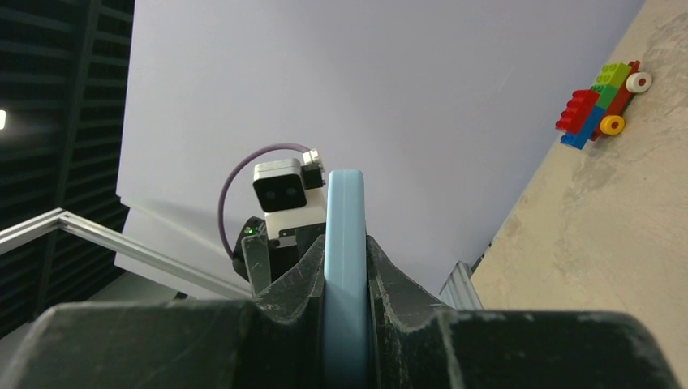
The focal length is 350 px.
1. For the log: distance between the phone case located at [345, 219] and the spot at pixel [190, 133]? I need it in cm. Round it.
About 86 cm.
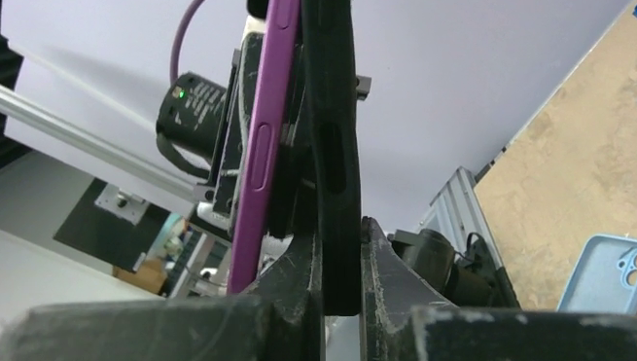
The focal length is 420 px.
2. For the log: distance between the spot at pixel [7, 268] and the case located at [329, 80]? I need it in cm. Round it.
About 332 cm.
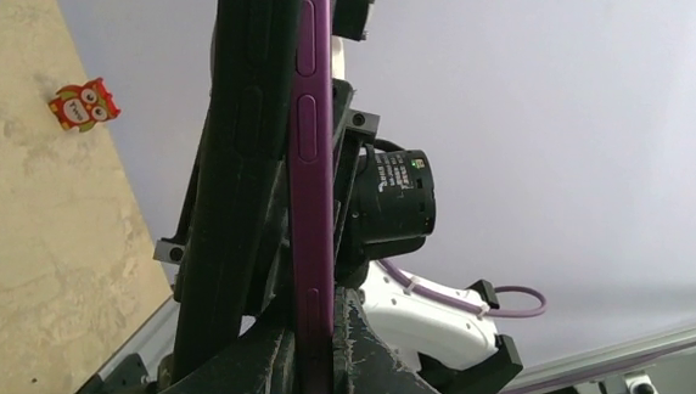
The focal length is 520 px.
3. For the log: distance between the spot at pixel [397, 307] and the phone located at [313, 158]? I need it in cm. Round it.
About 34 cm.
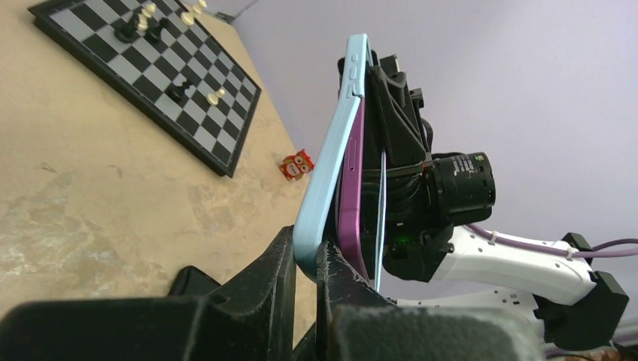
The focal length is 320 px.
4. For the log: distance between the spot at pixel [229, 215] and the purple phone located at [352, 191]? I need it in cm. Round it.
About 42 cm.
